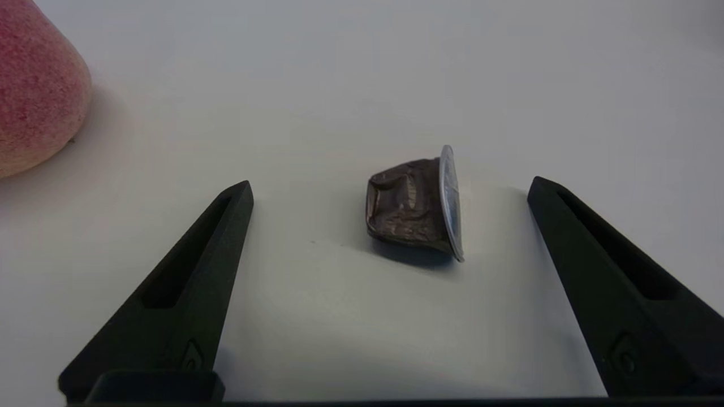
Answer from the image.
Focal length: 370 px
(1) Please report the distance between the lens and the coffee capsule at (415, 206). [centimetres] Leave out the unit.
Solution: 11
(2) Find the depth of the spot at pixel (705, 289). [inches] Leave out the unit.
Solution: 5
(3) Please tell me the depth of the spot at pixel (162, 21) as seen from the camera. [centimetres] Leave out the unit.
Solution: 17
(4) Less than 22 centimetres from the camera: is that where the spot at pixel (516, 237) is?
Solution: Yes
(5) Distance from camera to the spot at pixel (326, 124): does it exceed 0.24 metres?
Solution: No
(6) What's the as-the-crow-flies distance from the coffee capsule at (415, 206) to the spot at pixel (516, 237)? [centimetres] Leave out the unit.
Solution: 4
